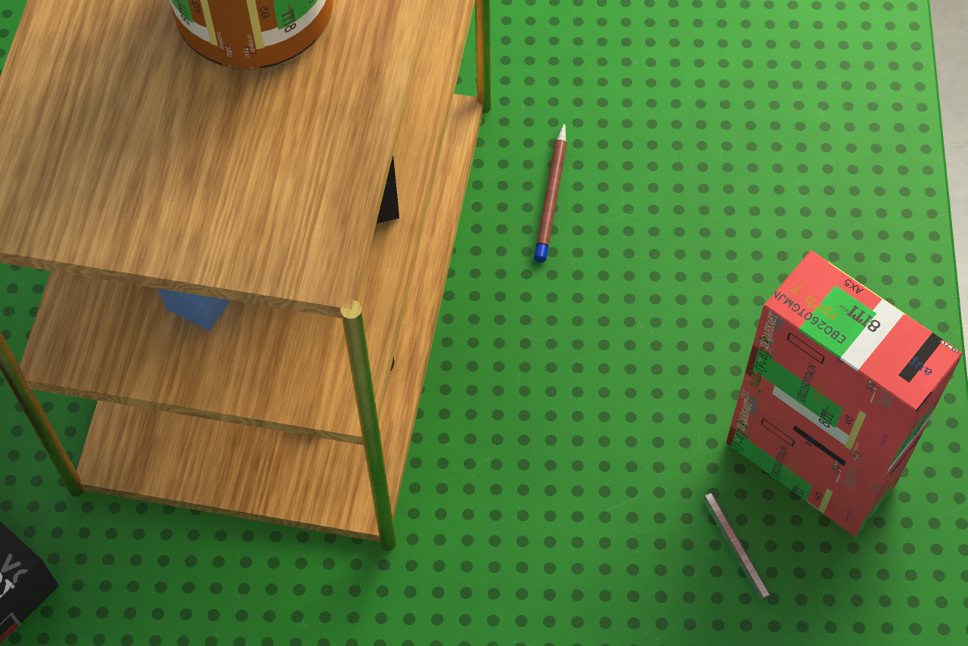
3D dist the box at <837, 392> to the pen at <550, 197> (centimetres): 27.4
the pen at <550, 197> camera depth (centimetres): 115.9
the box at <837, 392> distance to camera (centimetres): 95.0
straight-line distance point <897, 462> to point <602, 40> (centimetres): 37.1
